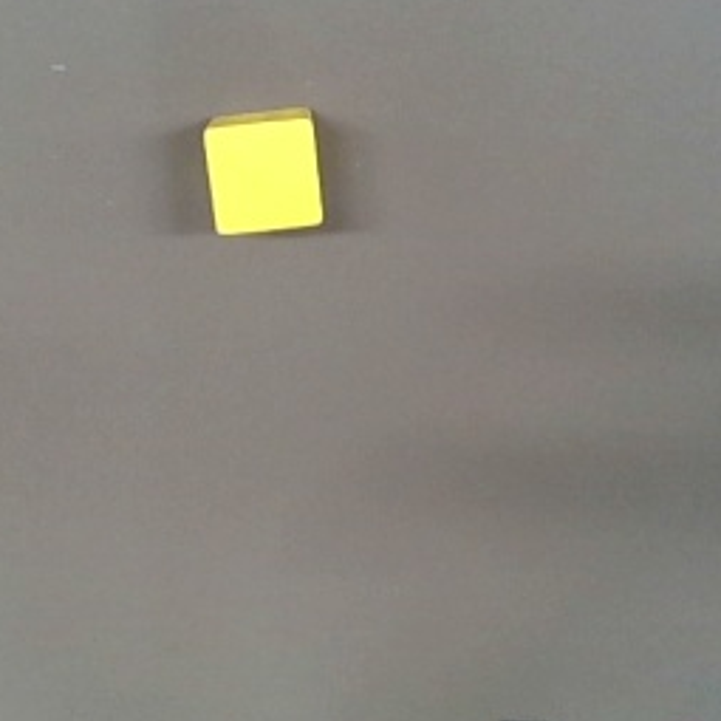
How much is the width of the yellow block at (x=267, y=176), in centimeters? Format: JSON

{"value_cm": 5.2}

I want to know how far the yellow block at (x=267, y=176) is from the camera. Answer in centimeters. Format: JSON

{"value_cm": 49.4}

